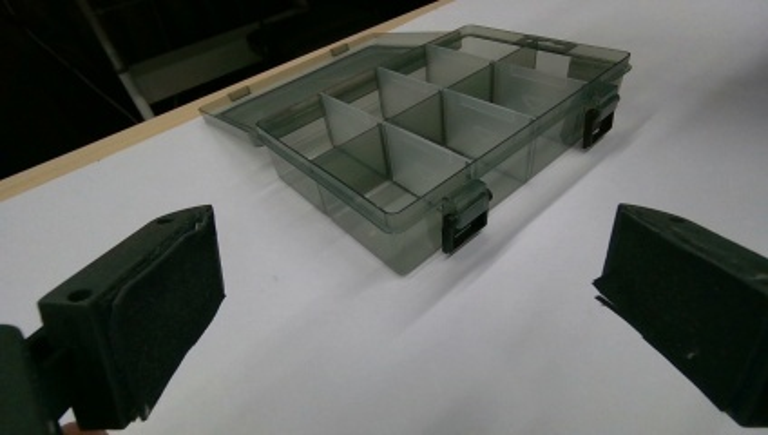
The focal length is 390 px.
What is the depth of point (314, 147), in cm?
27.2
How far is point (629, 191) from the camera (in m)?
0.210
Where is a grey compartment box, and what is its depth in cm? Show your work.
Pixel: (422, 122)
Opposite edges: (300, 191), (624, 52)
Size in the image = sqrt((624 - 300)**2 + (191 - 52)**2) = 353 px
True size ~ 21.4 cm
Depth = focal length * true size / size in the image = 390 * 21.4 / 353 = 23.6 cm
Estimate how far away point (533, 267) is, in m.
0.181
